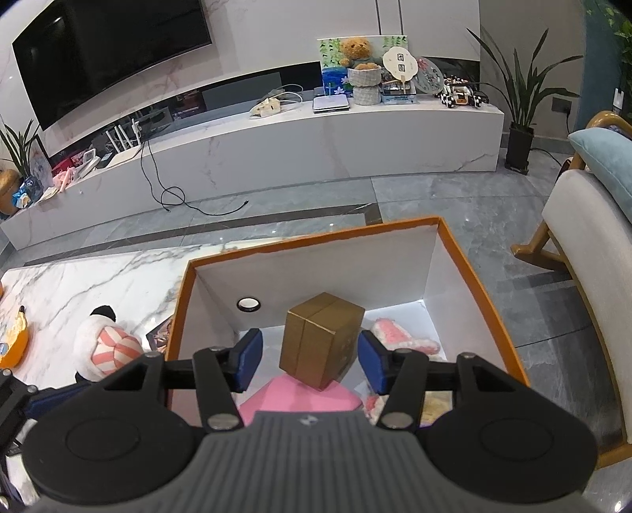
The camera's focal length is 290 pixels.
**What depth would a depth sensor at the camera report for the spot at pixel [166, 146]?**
110.1 centimetres

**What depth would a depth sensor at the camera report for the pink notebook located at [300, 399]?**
22.2 centimetres

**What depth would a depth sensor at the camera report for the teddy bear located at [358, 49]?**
91.7 centimetres

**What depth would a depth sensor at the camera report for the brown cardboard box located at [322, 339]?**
20.9 centimetres

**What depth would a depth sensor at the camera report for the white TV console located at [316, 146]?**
109.7 centimetres

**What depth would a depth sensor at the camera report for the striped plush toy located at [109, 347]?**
24.1 centimetres

